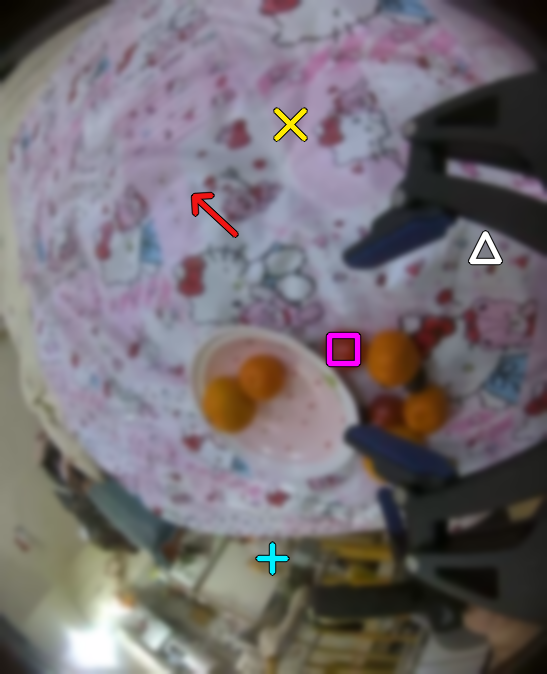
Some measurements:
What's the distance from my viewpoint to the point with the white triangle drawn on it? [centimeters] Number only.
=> 11.9
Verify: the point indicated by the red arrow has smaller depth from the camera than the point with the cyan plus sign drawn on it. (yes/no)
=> Yes
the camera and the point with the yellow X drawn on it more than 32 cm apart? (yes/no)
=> No
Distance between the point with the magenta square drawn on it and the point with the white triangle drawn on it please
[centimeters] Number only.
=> 13.1
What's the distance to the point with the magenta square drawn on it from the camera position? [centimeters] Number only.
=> 19.5
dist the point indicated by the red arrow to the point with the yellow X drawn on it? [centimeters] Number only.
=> 10.3
